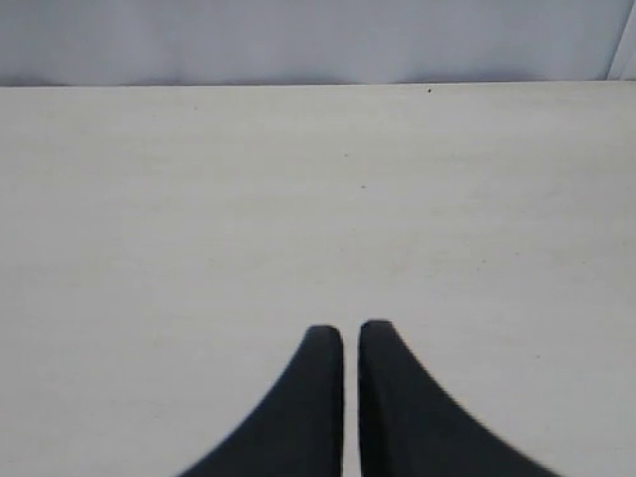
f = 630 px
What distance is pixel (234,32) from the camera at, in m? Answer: Looks like 0.700 m.
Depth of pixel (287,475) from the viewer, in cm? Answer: That's 6.8 cm.
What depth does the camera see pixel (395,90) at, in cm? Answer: Maybe 68.9 cm.
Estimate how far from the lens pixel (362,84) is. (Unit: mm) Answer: Around 721 mm.
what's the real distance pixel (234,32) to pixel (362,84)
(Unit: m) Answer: I get 0.154 m.
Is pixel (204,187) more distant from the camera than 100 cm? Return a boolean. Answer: False
